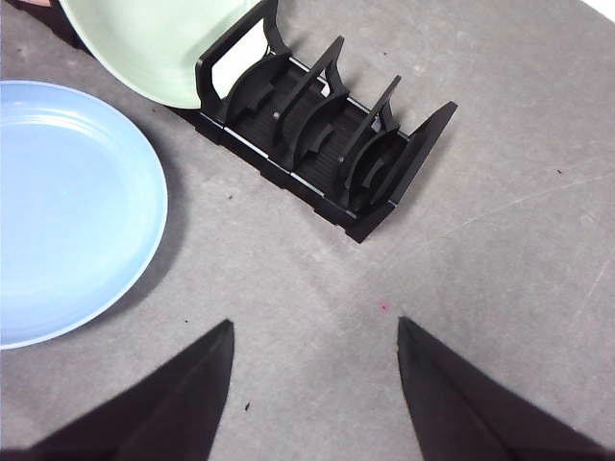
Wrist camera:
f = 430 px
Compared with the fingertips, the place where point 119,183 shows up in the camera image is higher.
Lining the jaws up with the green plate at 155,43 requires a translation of 12.6 cm to the left and 8.4 cm up.
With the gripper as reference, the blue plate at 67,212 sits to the left.
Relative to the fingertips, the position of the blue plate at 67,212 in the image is higher.
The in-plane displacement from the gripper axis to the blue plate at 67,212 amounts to 18.3 cm to the left and 3.3 cm down.
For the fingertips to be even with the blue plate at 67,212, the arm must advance 20.0 cm.
